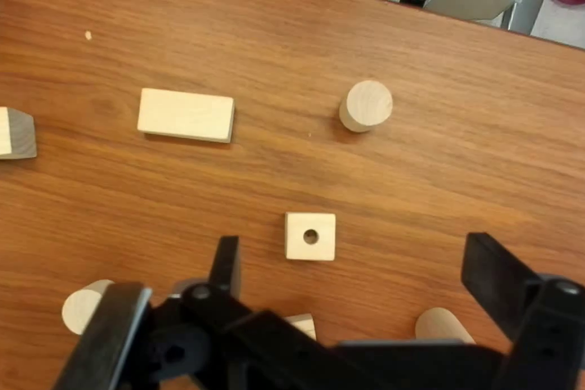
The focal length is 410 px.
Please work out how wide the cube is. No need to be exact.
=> The span of the cube from edge to edge is 3 cm.
